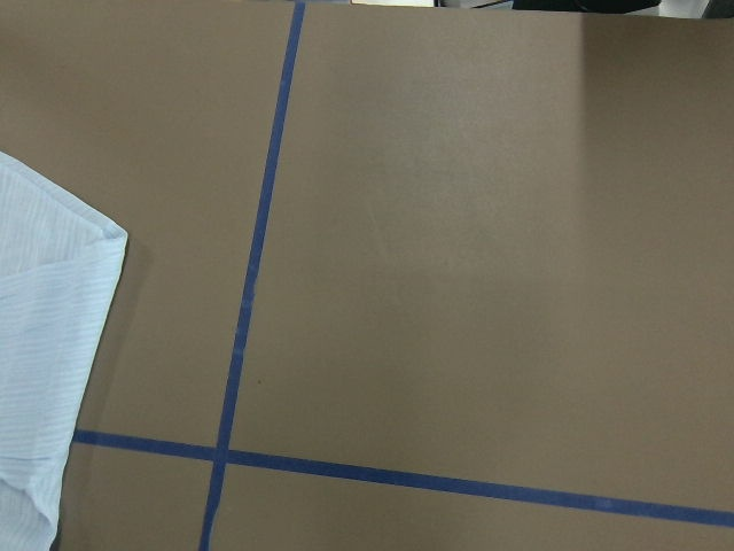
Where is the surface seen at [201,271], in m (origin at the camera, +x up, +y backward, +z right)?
(0.002, -0.437, -0.138)

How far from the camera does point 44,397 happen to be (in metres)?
0.411

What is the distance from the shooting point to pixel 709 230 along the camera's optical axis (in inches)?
16.17

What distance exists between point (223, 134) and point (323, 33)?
0.130 meters

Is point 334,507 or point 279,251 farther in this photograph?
point 279,251

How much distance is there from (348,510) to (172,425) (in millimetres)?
149

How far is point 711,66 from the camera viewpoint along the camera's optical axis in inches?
17.40

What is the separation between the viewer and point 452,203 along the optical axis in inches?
17.04

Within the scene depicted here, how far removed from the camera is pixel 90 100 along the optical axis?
0.483m

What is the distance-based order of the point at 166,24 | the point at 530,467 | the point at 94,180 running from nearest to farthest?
the point at 530,467, the point at 94,180, the point at 166,24

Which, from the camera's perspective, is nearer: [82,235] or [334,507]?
[334,507]

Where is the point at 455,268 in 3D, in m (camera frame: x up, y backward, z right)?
(0.005, -0.420, 0.069)

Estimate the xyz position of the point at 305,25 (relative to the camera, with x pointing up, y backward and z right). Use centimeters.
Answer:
(22.6, -48.3, -5.7)

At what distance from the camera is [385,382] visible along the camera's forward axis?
40.3cm

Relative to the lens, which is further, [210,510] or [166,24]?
[166,24]

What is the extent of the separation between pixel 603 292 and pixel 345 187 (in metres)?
0.220

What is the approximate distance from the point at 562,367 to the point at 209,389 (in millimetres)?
270

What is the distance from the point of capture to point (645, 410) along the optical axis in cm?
38.4

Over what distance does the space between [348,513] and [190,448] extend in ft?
0.422

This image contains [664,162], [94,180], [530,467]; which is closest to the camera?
[530,467]

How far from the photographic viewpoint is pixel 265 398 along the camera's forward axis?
40.8 centimetres

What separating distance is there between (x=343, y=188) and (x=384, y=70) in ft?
0.378

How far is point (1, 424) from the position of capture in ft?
1.355
